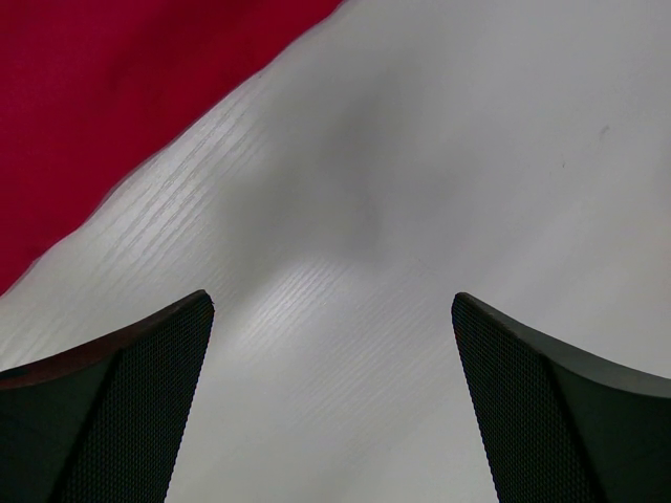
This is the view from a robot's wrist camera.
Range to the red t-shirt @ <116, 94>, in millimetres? 175 mm or so.
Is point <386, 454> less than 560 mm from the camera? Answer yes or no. yes
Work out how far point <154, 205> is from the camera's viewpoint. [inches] Maybe 7.7 in.
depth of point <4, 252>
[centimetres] Roughly 18.8 cm from the viewpoint.
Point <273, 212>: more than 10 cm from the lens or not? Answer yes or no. yes
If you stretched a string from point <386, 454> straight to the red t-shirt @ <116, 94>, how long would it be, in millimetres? Approximately 248 mm.
